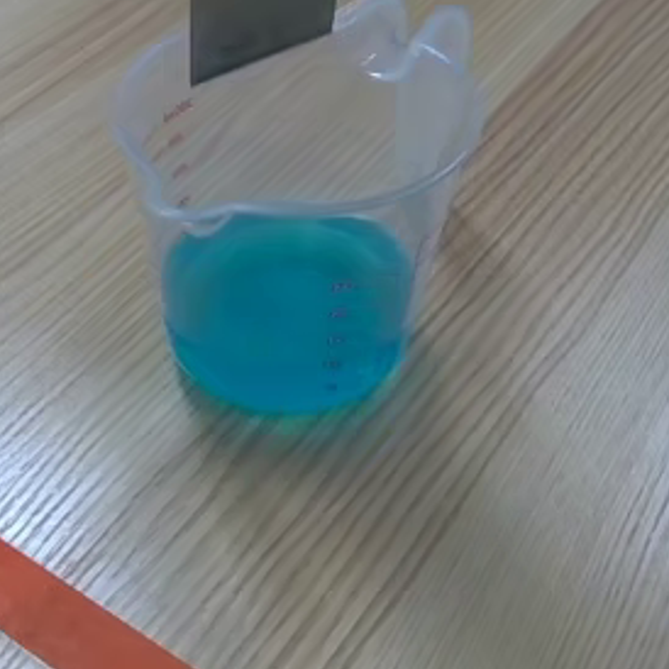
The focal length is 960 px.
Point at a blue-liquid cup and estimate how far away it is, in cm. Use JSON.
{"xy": [301, 174], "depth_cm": 29.7}
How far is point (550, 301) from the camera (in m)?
0.313
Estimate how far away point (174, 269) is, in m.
0.251
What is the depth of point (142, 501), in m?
0.265
